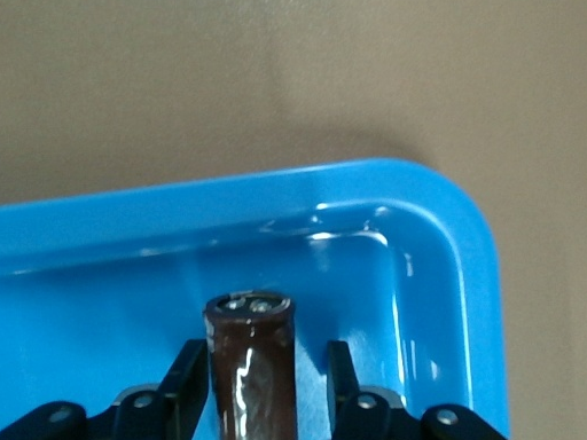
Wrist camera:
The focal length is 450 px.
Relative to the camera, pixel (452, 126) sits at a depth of 16 centimetres.
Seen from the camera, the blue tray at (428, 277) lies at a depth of 15 centimetres.
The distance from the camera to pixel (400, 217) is 13 centimetres.
